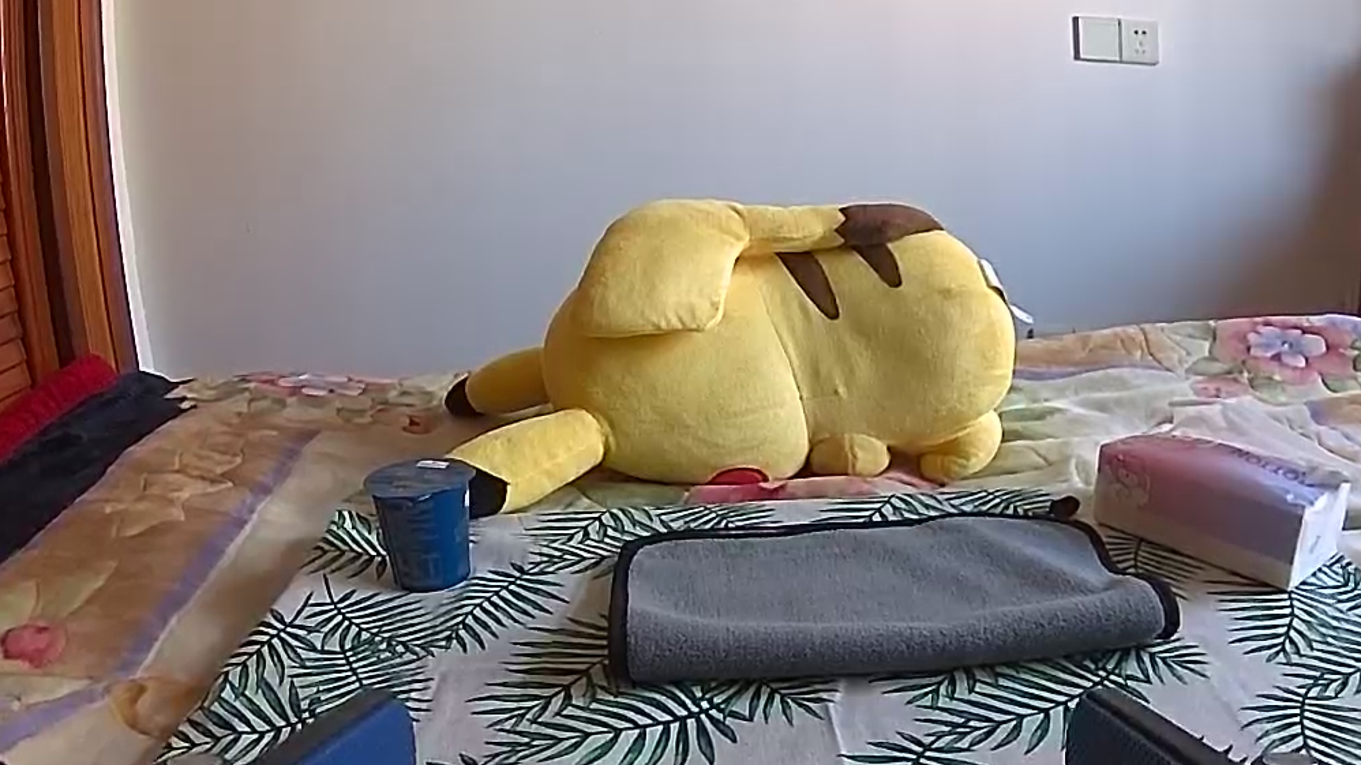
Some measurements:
If someone accidentally deleted half the image and the blue cup survived, which half went, left or right? Answer in JSON.
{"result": "right"}
Two claims: the blue cup is to the left of the yellow plush toy, or the blue cup is to the right of the yellow plush toy, from the camera's view. Which direction appears in the true claim: right or left? Answer in JSON.
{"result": "left"}
The grey towel near [945, 592] would end up on which side, right or left, if the picture were turned through 180°? Answer in JSON.
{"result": "left"}
Which is nearer to bumping into the bottom border of the picture: the yellow plush toy or the blue cup? Answer in JSON.
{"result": "the blue cup"}
